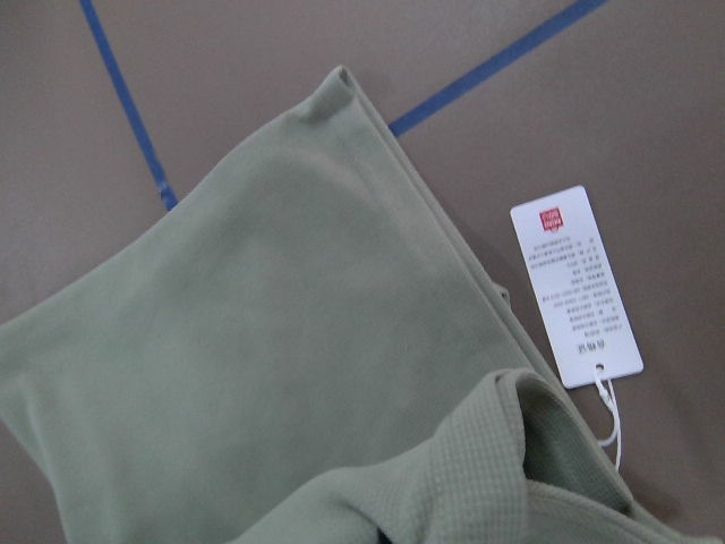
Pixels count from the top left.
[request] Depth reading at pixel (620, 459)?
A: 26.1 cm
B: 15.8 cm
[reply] A
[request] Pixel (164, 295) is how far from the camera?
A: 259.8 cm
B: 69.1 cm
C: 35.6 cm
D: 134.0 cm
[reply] C
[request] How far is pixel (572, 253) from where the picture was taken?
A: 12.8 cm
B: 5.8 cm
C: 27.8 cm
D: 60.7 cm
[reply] C
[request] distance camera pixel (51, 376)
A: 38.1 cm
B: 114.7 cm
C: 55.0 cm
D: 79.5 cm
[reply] A
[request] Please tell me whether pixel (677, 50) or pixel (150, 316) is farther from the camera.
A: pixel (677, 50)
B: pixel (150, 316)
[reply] B
